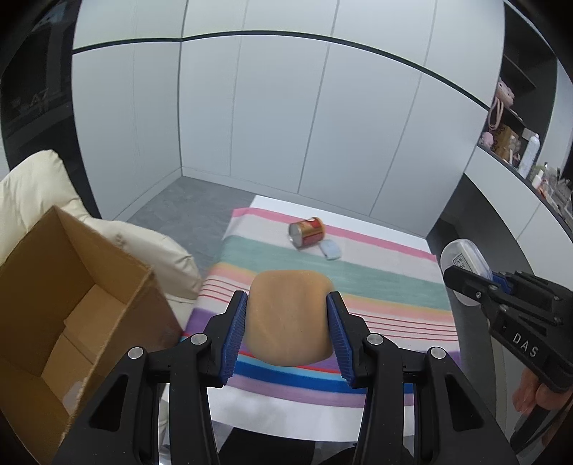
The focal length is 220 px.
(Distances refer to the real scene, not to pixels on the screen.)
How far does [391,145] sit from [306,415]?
1168 millimetres

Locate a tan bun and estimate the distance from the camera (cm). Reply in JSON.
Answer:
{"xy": [288, 322], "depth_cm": 10.7}

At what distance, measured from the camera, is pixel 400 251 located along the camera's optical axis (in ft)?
1.73

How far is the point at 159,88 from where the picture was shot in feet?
2.92

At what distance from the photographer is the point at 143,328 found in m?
0.19

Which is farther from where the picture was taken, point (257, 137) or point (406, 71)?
point (257, 137)

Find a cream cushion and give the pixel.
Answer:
(32, 193)

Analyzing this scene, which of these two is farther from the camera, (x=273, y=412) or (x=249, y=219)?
(x=249, y=219)

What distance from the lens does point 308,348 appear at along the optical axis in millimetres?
100

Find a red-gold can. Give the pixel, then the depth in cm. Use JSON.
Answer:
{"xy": [306, 231], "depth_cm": 44.7}

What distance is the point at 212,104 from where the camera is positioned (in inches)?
42.37

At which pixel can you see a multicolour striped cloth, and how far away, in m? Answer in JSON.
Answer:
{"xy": [376, 283], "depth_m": 0.441}

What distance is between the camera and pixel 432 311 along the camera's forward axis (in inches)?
15.75

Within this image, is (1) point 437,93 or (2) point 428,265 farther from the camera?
(1) point 437,93

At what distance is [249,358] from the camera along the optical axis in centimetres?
29.6

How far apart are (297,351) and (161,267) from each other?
33.8 cm

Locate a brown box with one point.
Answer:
(72, 311)

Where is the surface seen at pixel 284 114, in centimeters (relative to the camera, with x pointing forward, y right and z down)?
(103.1, -0.2, -67.3)

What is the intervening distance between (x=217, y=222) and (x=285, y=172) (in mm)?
493

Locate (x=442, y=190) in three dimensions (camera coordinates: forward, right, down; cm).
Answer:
(100.8, 91.3, -29.8)

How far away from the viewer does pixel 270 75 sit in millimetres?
894

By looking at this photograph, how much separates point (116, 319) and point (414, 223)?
1483 mm
